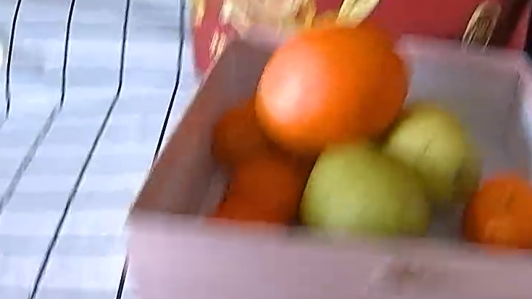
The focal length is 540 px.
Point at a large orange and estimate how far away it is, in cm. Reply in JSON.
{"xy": [333, 89], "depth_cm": 25.8}
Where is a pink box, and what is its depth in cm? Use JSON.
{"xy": [365, 281], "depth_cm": 20.1}
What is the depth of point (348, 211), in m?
0.238
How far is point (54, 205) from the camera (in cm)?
32.0
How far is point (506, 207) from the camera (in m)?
0.253
